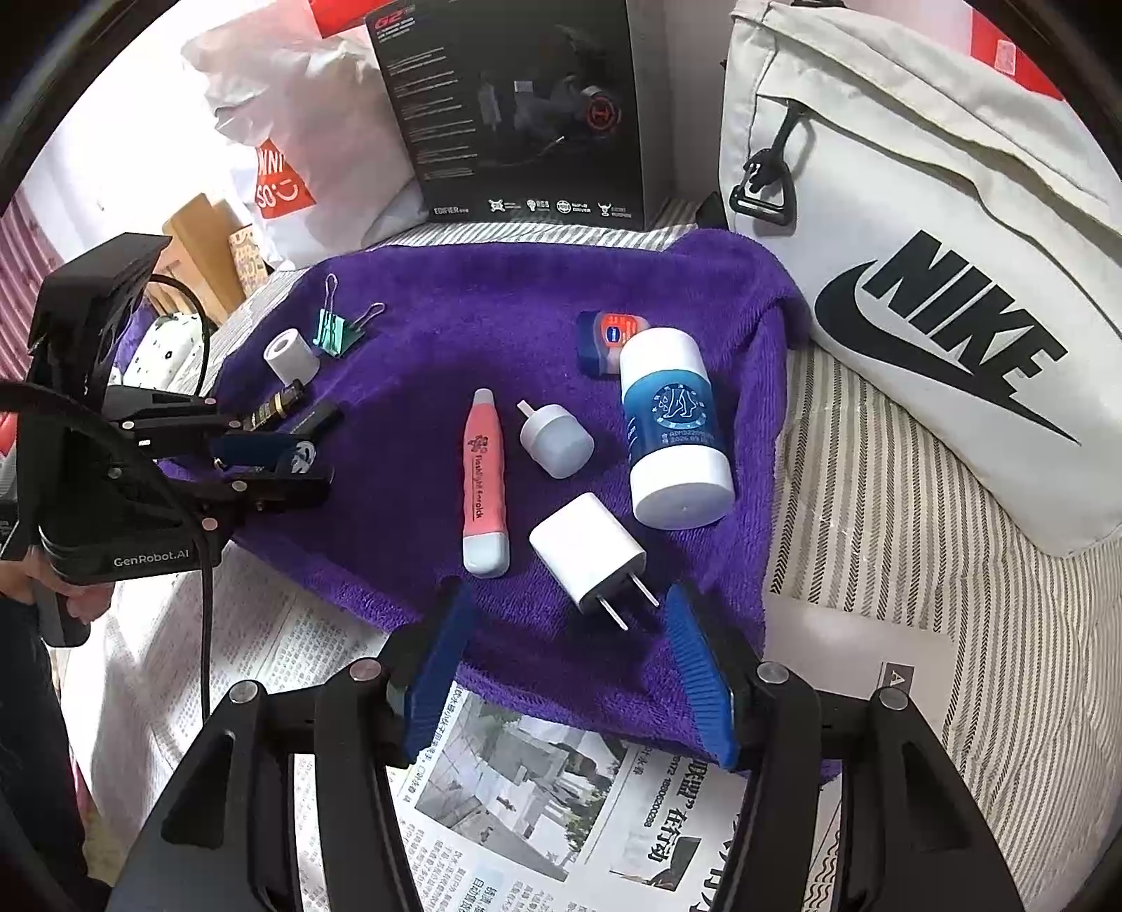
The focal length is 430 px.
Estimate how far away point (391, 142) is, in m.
0.27
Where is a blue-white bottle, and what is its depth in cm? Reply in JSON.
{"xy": [679, 464], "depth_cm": 13.2}
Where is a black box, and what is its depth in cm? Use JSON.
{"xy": [531, 109], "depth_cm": 22.3}
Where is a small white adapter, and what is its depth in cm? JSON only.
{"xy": [582, 543], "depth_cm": 13.2}
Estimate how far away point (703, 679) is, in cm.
8.2
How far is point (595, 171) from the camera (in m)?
0.26
